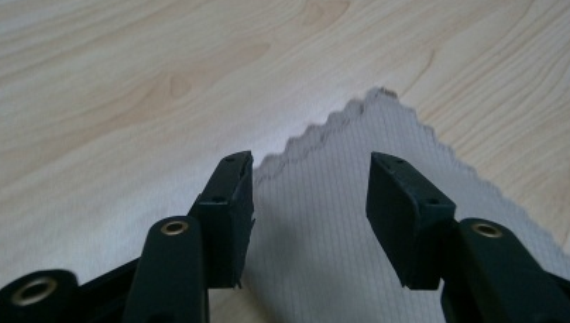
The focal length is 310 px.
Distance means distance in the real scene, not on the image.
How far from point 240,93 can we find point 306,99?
3.6 centimetres

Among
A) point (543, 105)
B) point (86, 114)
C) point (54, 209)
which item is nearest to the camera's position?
point (54, 209)

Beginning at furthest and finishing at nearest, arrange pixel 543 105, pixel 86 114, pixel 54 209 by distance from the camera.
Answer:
pixel 543 105
pixel 86 114
pixel 54 209

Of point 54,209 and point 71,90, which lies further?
point 71,90

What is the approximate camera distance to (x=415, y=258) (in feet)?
0.246

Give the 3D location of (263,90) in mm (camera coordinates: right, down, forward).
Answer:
(-12, -39, 168)

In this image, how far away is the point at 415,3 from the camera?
208 mm

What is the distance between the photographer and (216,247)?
75 millimetres

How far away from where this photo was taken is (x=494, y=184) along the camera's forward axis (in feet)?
0.512

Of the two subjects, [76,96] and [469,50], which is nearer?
[76,96]

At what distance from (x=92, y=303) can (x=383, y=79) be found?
0.557ft

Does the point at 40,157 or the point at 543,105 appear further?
the point at 543,105

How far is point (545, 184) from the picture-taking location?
15.8 cm

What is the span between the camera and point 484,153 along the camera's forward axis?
0.536ft

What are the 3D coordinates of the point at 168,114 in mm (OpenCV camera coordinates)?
(-60, -24, 157)

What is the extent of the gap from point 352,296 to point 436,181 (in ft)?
0.230

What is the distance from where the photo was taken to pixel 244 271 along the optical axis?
0.424ft

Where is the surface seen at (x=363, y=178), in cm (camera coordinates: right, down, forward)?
(3.9, 0.8, 15.2)

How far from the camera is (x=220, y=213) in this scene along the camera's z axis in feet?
0.241

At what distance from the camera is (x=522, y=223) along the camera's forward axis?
0.486ft

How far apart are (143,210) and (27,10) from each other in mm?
149

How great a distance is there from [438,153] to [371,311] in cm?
8.7

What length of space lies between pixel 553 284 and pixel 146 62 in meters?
0.186
